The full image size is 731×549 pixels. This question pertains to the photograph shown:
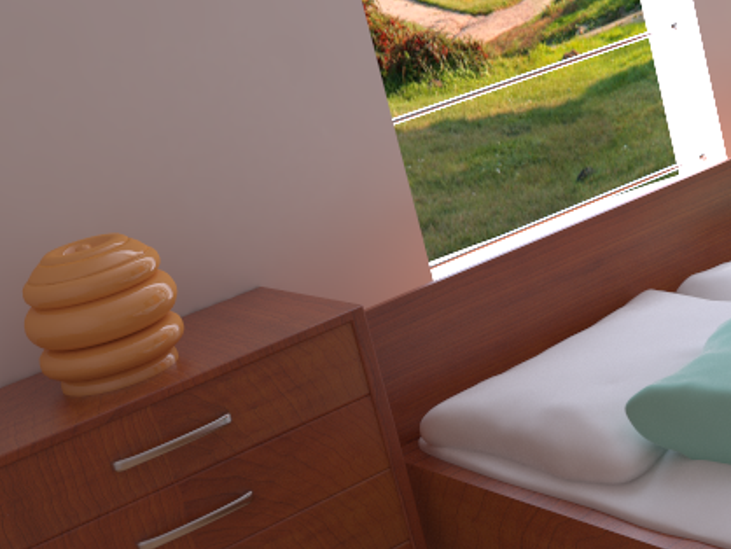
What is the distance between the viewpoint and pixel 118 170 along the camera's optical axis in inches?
117

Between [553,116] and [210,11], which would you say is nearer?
[210,11]

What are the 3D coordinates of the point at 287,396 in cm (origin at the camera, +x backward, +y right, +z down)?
(-272, -13, 21)

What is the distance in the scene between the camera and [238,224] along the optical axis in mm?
3101

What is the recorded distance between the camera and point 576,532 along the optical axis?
2511 mm

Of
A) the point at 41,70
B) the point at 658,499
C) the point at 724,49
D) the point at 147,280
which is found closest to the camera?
the point at 658,499

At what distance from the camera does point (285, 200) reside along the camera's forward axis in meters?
3.15

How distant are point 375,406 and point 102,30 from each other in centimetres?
87

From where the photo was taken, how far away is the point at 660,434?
98.2 inches

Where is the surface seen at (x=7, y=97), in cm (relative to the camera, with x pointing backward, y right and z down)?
(-285, -65, -32)

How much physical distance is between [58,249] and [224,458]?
0.47 meters

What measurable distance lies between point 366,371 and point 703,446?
643 mm

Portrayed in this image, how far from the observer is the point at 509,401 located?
110 inches

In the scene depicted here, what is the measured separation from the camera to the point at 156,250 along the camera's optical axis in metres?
3.02

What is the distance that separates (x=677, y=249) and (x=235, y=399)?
1.16 metres

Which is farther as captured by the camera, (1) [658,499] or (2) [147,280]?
(2) [147,280]

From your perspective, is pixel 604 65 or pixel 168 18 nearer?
pixel 168 18

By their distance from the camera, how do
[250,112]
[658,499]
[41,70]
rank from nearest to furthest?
1. [658,499]
2. [41,70]
3. [250,112]

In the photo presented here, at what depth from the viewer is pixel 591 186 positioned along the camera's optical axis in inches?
236

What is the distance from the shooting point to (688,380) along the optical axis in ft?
8.15

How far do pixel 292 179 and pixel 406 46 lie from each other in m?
2.60

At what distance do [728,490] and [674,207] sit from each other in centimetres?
109

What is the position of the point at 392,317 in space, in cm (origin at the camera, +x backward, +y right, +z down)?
(-300, 5, 8)
